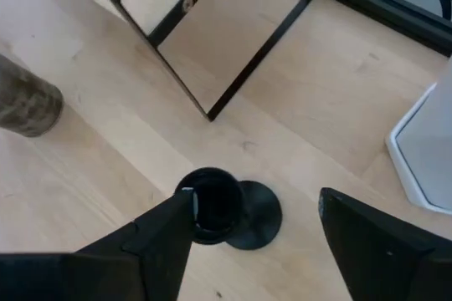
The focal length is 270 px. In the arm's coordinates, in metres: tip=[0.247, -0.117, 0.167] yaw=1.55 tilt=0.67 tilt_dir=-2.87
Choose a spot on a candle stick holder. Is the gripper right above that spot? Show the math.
Candle stick holder: pixel (227, 209)
Going straight down, the gripper lands at: (278, 215)
Error right in the picture ≈ -0.014 m
Error up in the picture ≈ -0.004 m
Picture right, in the arm's axes = (cos(yaw), sin(yaw)) = (cos(1.55), sin(1.55)) = (0.021, 1.000)
Picture up, in the arm's axes = (-sin(yaw), cos(yaw)) = (-1.000, 0.021)
Move = error right × picture right + error up × picture up = -0.014 × (0.021, 1.000) + (-0.004) × (-1.000, 0.021) = (0.004, -0.014) m
Goal = tip + move = (0.247, -0.117) + (0.004, -0.014) = (0.251, -0.131) m
Length of the move = √(0.004² + (-0.014)²) = 0.015 m
Lined up (within 0.02 m)? 0.015 < 0.02, so yes
